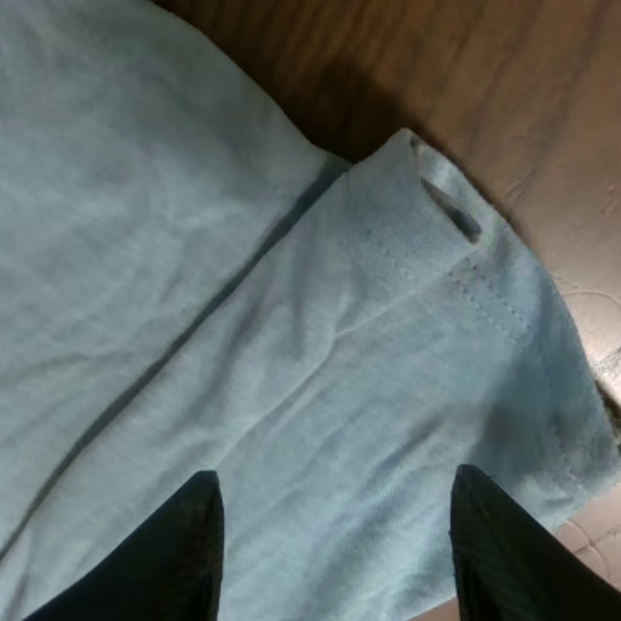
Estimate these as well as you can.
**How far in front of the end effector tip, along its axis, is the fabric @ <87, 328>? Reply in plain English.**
78 mm in the pointing direction.

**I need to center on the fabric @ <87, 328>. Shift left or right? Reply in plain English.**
Left, that's it.

